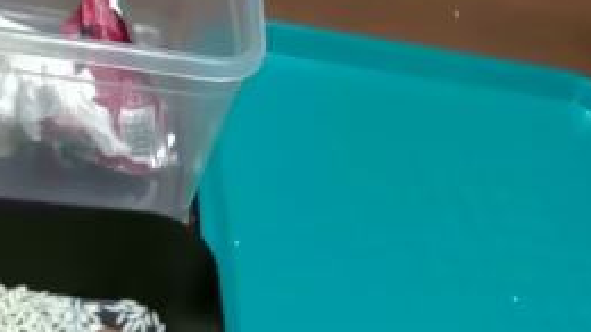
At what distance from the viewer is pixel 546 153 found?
45.2 cm

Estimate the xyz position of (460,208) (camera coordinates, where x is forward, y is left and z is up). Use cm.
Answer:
(38.9, -8.4, -2.1)

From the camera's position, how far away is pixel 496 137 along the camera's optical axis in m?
0.448

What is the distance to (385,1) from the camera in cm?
55.3

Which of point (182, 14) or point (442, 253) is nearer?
point (442, 253)

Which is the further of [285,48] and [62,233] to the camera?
[285,48]

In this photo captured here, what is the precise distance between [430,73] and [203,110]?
255 mm

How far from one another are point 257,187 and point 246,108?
0.060m

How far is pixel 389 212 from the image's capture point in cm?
36.9

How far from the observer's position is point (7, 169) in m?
0.268

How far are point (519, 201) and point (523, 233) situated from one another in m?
0.026

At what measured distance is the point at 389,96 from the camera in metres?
0.447

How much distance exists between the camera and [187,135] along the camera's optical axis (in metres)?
0.256

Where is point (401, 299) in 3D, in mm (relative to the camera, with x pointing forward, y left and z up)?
(329, -45, -57)

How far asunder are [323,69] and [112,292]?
217mm

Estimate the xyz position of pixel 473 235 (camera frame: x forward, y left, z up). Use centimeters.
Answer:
(37.6, -8.8, -3.4)

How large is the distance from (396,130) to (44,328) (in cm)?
23.1

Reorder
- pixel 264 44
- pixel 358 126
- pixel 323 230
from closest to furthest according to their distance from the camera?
pixel 264 44, pixel 323 230, pixel 358 126

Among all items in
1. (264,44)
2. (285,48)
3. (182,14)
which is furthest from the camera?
(285,48)

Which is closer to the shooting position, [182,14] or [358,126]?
[182,14]

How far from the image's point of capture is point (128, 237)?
26.7 centimetres

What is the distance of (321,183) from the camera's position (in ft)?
1.221

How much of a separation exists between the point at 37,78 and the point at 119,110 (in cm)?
2.9
